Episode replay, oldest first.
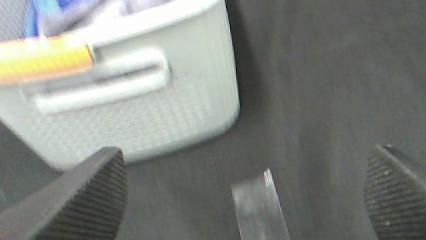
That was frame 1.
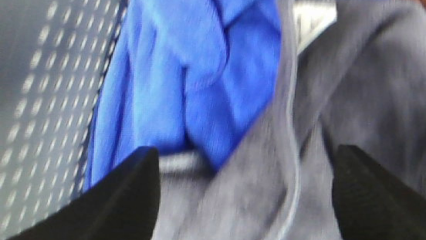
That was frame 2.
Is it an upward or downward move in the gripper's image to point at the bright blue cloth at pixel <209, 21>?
Up
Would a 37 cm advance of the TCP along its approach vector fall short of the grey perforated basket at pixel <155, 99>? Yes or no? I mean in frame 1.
No
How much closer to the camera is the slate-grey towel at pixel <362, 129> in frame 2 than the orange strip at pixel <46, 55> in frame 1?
8.2 cm
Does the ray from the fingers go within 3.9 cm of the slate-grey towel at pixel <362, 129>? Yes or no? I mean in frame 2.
No
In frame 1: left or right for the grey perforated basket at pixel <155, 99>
Left
